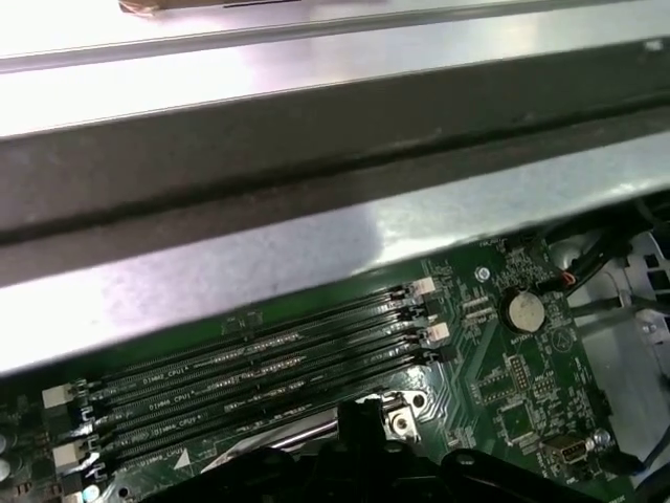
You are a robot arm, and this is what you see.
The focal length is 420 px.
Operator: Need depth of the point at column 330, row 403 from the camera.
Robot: 7.1 inches
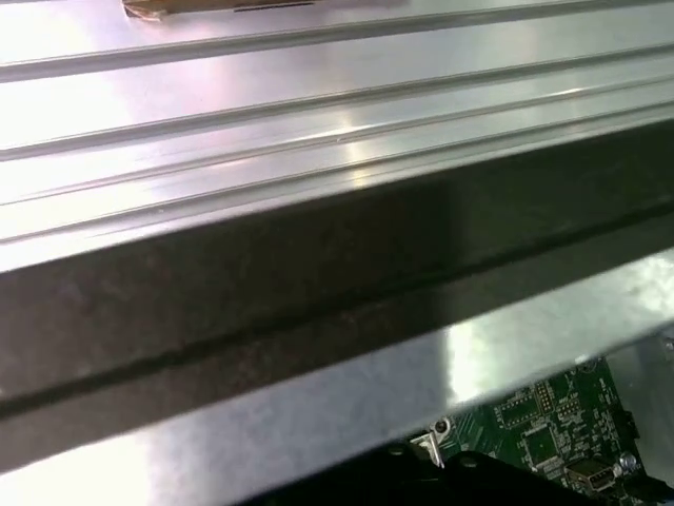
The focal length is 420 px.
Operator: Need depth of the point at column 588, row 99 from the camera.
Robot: 10.1 inches
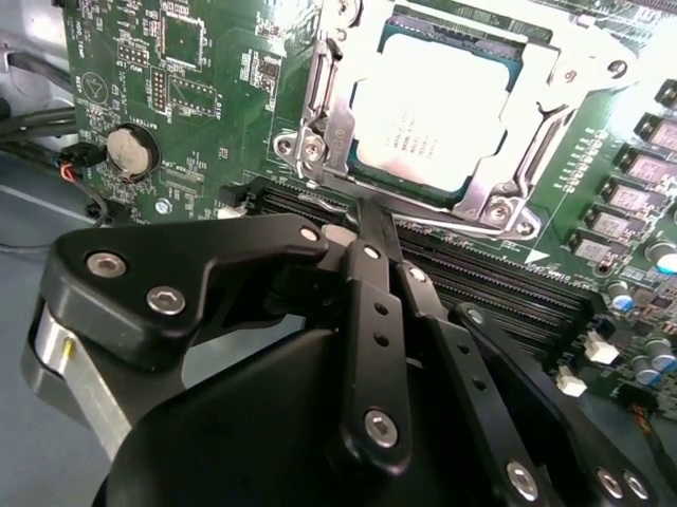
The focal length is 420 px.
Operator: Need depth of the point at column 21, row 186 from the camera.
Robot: 8.2 inches
